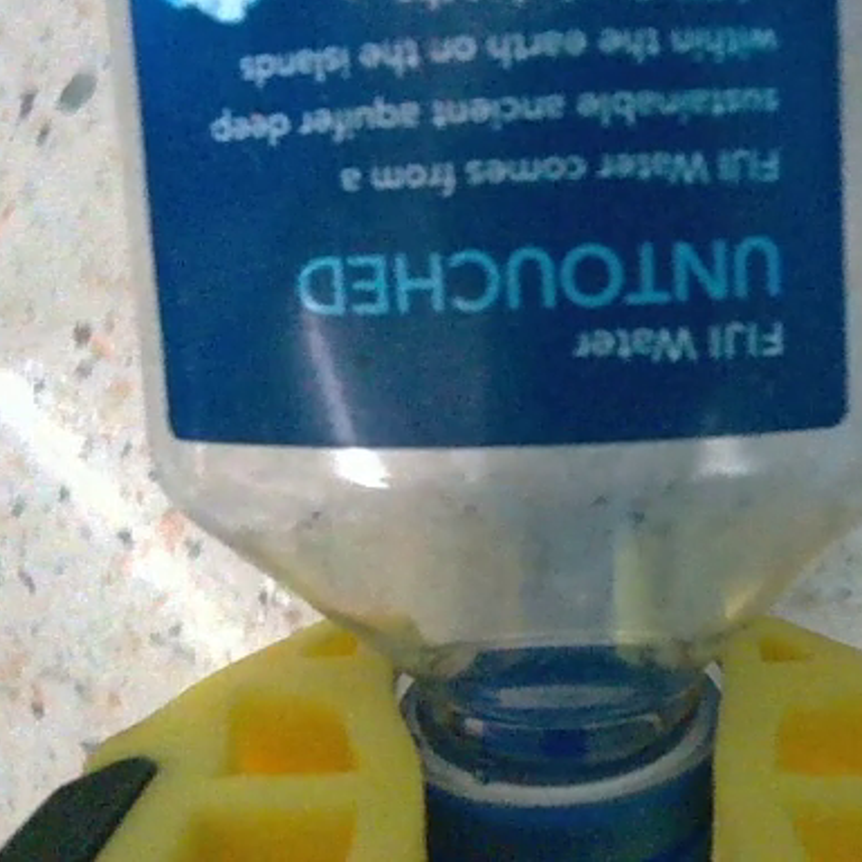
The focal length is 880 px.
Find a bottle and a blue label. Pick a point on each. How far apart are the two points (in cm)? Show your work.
Bottle: pixel (521, 86), depth ≈ 5.0 cm
Blue label: pixel (488, 48), depth ≈ 5.0 cm
Difference in the image plane ≈ 0.3 cm
Depth difference = 5.0 − 5.0 = 0.0 cm
Straight-line distance = √(difference in the image plane² + depth difference²) = √(0.3² + 0.0²) = 0.3 cm
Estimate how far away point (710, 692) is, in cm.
7.3
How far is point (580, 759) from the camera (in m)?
0.065
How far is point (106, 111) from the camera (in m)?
0.104
